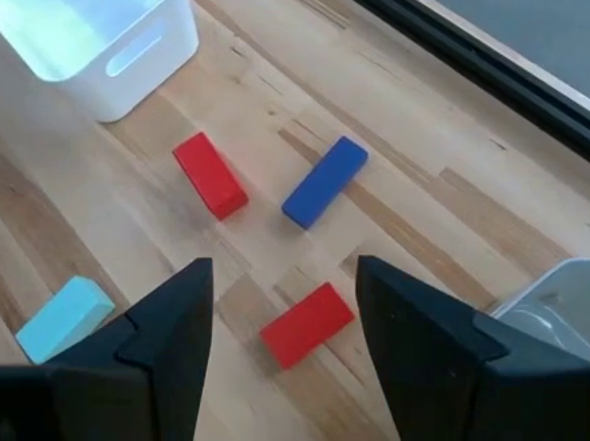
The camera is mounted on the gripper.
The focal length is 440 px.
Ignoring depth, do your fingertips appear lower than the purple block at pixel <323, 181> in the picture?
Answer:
Yes.
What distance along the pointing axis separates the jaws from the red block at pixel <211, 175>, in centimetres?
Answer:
22.0 cm.
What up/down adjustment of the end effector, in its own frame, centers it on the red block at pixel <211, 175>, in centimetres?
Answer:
4.4 cm down.
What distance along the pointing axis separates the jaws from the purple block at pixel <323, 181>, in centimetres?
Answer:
22.0 cm.
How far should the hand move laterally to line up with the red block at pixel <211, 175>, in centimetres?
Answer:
4.0 cm left.
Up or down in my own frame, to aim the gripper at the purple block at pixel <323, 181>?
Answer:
Down.
